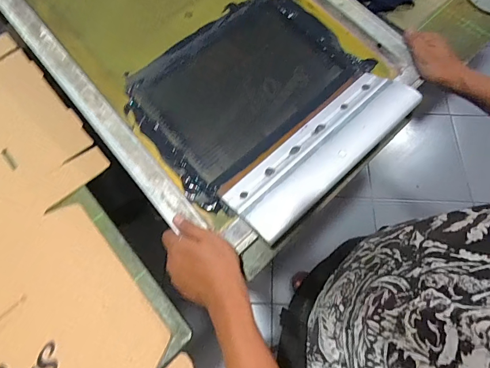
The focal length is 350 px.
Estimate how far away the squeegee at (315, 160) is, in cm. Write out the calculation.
Endpoints: (246, 222), (396, 80)
Physical size: about 29.0 cm
Size in pixels = sqrt((396 - 246)^2 + (222 - 80)^2) = 207 px
Depth = focal length * physical size / size in pixels = 350 * 29.0 / 207 = 49.0 cm
